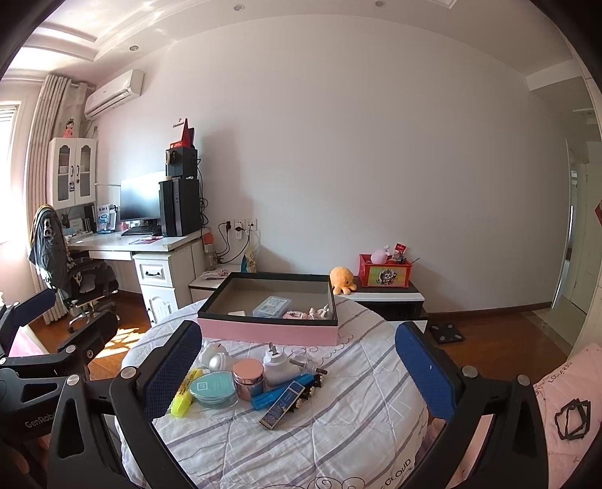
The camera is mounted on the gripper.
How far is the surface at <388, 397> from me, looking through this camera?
Approximately 0.29 m.
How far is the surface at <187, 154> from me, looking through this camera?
Approximately 1.31 m.
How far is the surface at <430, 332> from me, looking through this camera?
Approximately 1.53 m.
